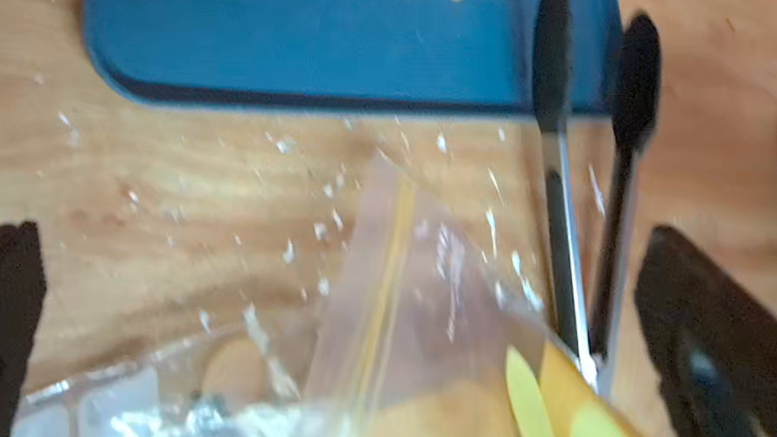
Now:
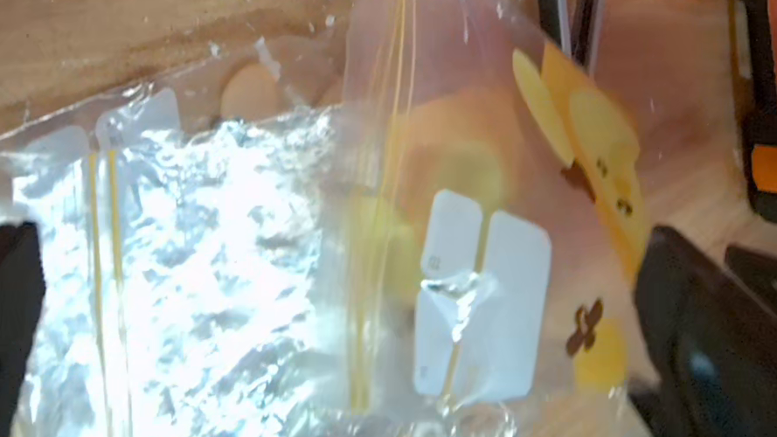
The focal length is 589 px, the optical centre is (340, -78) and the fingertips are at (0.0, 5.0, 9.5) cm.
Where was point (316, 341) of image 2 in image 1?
out of view
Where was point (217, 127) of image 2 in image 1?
[190, 413]
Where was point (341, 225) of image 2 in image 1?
out of view
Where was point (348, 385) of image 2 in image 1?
out of view
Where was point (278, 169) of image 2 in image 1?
out of view
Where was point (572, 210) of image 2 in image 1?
out of view
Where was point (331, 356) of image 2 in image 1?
out of view
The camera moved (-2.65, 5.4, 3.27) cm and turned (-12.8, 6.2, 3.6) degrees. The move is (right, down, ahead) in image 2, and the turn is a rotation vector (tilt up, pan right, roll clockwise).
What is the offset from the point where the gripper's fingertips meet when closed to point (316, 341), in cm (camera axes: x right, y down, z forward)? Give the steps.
Match in image 1: out of view, so can't triangulate
Depth ~ 23.1 cm
Right of the camera ~ -0.9 cm
Down from the camera ~ 15.4 cm
From the fingertips = (right, down, depth) - fingertips = (-0.9, 15.4, 23.1) - (0.0, 5.0, 9.5) = (-0.9, 10.4, 13.6) cm
Would the fingertips close on that exact spot? no
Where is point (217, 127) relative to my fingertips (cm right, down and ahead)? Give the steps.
Match in image 1: (190, 413)
Lens distortion: small, but non-square pixels can throw off triangulation
Depth ~ 22.8 cm
Right of the camera ~ -4.8 cm
Down from the camera ~ 7.4 cm
From the fingertips = (right, down, depth) - fingertips = (-4.8, 7.4, 22.8) - (0.0, 5.0, 9.5) = (-4.8, 2.4, 13.3) cm
Would the fingertips close on that exact spot? no
